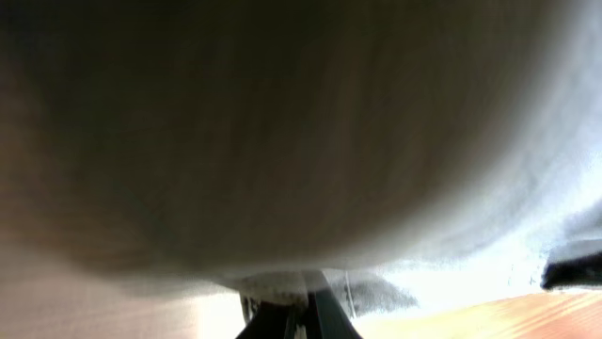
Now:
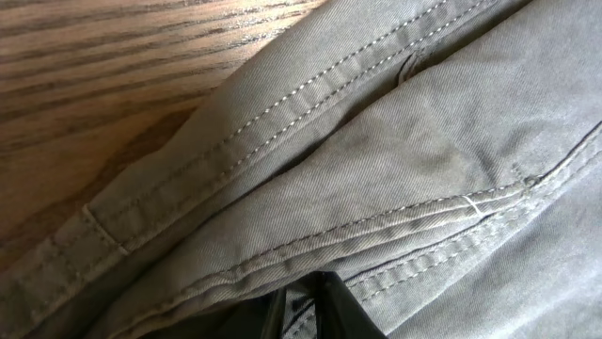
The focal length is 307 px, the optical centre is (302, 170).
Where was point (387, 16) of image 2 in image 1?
out of view
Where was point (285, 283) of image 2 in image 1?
moved
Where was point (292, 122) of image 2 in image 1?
out of view
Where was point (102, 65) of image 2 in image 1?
out of view
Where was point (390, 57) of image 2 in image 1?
out of view
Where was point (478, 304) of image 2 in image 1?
out of view
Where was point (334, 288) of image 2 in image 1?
on the gripper
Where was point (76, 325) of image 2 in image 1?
out of view
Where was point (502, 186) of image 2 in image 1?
out of view
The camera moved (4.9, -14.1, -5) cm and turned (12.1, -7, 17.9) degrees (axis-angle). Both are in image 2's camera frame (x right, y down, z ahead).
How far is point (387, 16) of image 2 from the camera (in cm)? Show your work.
Same point in image 1: out of view, so can't triangulate
Depth ≈ 9.4 cm
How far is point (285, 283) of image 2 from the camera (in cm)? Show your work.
Same point in image 1: it moved, so can't triangulate
Depth ≈ 8.2 cm
